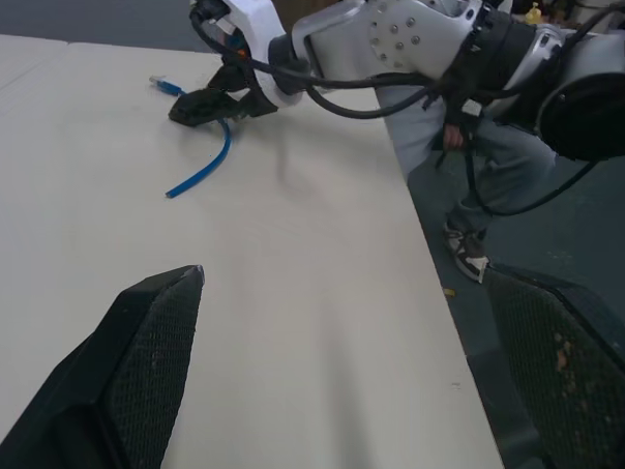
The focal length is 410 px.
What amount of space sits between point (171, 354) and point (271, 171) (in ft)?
0.906

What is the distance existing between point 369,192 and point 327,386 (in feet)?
0.597

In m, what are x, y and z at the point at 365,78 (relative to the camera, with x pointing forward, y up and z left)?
(0.311, 0.119, -0.040)

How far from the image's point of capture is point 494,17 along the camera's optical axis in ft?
0.876

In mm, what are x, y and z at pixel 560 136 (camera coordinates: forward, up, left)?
(267, 65, -163)

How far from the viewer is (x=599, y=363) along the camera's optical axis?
63mm

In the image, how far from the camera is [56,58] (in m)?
0.474

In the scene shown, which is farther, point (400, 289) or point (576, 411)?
point (400, 289)

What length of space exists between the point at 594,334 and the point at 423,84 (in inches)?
10.63

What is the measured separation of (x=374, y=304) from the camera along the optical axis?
24.8 cm

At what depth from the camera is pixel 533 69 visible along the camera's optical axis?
269 millimetres

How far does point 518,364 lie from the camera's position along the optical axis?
0.085m

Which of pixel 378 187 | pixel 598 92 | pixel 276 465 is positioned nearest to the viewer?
pixel 276 465

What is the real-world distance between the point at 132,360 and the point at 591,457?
0.075 m

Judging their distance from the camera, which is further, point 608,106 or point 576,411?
point 608,106

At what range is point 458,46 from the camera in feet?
0.885

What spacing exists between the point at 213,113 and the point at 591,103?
0.284 meters

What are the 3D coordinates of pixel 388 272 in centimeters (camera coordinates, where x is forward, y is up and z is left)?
(27.1, -2.6, -5.0)

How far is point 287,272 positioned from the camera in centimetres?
25.9

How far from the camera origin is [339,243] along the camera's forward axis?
0.943 feet

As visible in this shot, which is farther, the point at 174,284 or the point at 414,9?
the point at 414,9

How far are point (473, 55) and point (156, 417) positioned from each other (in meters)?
0.286

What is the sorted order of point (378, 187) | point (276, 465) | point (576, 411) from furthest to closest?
point (378, 187) → point (276, 465) → point (576, 411)
